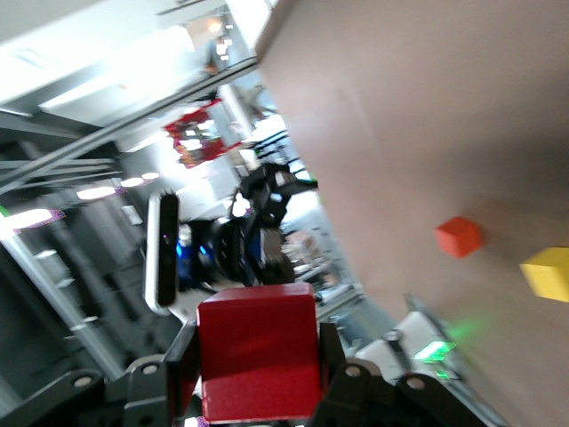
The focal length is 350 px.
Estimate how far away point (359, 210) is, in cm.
111.5
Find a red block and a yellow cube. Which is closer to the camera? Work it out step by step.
Red block: at (459, 237), depth ≈ 57.7 cm
Yellow cube: at (546, 270), depth ≈ 41.6 cm
Depths: 41.6 < 57.7
Closer: yellow cube
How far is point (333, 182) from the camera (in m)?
1.223
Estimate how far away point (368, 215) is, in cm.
105.9
